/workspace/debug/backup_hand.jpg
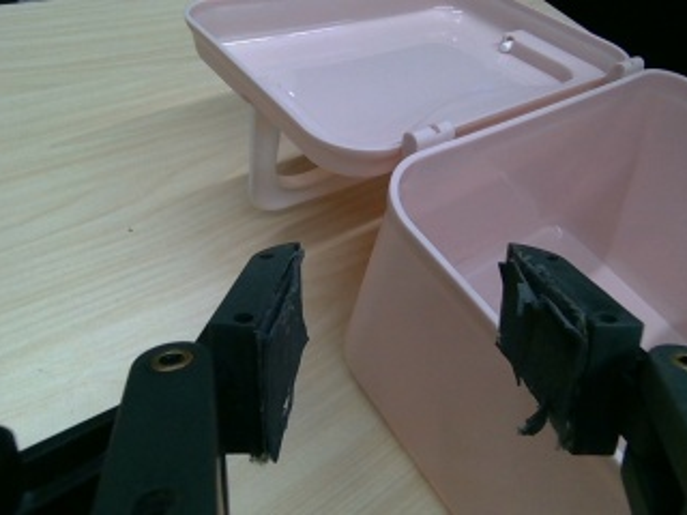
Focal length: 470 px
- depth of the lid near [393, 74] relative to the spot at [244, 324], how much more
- 200 mm
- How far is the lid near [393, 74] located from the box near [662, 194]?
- 179 mm
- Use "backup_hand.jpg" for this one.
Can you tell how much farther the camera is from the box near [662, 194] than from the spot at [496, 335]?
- 149 mm
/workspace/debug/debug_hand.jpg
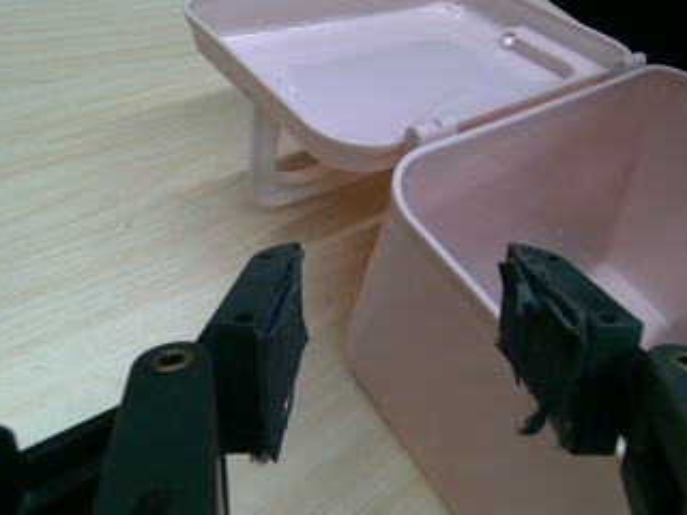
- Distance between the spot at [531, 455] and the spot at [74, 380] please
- 201 mm
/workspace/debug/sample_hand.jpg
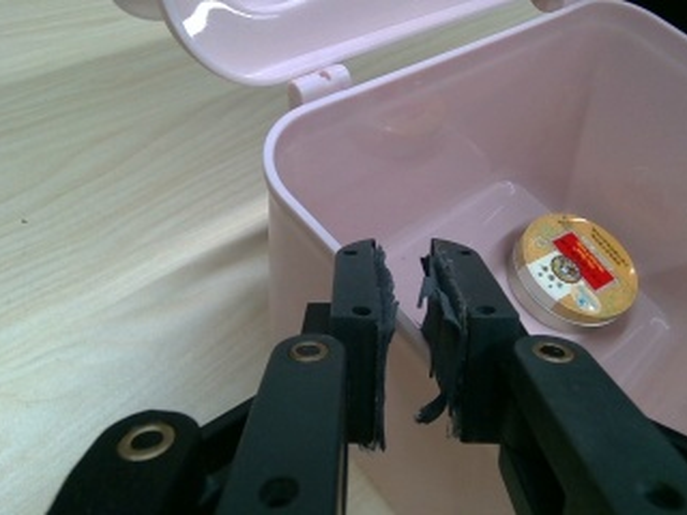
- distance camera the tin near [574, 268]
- 252 mm
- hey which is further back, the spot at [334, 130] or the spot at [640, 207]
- the spot at [640, 207]
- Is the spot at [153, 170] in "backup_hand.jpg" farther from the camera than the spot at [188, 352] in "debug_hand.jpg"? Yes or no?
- yes
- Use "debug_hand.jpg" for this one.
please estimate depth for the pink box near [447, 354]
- 167 mm
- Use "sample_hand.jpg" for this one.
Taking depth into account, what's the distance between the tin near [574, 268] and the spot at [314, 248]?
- 193 mm
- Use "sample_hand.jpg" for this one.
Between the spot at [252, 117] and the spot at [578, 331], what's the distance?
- 246 mm
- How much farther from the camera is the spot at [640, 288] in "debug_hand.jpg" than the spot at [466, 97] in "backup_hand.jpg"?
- 47 mm
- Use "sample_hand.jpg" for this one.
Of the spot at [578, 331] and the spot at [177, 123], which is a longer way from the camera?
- the spot at [177, 123]
